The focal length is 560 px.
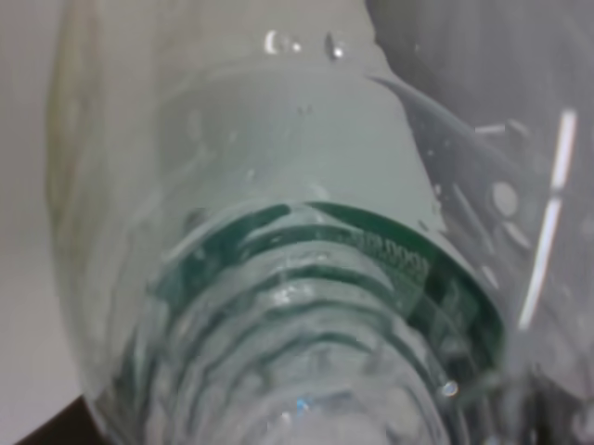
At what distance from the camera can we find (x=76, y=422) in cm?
10.4

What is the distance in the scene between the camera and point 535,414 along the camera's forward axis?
0.102m

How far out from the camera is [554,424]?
0.095 meters

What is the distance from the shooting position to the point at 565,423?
0.092 meters

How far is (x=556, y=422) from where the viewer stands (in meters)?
0.095

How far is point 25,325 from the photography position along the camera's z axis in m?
0.213
